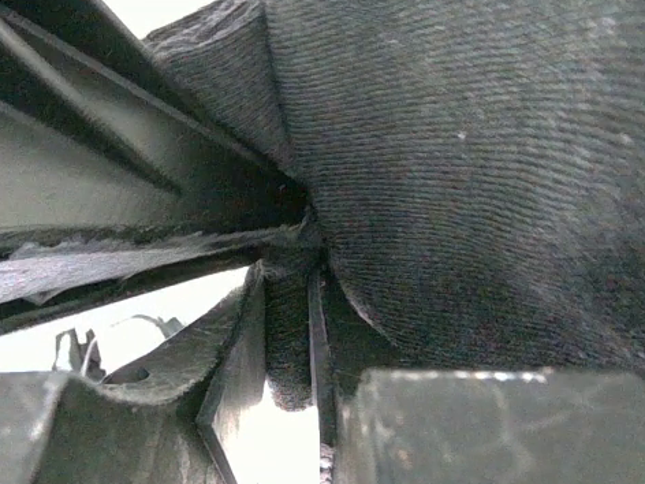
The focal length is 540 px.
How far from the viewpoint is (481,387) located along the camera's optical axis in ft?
0.112

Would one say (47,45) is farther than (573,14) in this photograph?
Yes

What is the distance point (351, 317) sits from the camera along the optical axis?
0.104 m

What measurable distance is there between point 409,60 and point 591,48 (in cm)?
2.9

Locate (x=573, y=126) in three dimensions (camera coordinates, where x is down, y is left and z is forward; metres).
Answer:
(-0.017, -0.036, 0.078)

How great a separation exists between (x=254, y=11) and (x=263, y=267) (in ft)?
0.198

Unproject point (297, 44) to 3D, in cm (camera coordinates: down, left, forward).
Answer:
(-3.7, 0.5, 9.8)

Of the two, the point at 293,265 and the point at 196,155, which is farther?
the point at 293,265

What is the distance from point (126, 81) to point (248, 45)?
0.025 meters

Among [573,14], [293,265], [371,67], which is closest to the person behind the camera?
[573,14]

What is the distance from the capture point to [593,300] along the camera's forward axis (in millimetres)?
92

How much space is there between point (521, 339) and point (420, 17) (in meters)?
0.066

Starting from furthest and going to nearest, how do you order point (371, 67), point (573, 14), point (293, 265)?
1. point (293, 265)
2. point (371, 67)
3. point (573, 14)

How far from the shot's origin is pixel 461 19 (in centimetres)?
8.2

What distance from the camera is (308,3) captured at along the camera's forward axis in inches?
3.67

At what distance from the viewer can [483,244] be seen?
99 mm

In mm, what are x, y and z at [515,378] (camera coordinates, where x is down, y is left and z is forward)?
(9, -12, 35)

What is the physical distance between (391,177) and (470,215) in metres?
0.017

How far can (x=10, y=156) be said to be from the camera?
0.259 feet

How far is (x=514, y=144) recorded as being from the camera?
85 millimetres

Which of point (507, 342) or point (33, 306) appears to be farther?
point (507, 342)

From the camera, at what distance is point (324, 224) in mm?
126

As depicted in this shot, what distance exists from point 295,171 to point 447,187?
38 millimetres
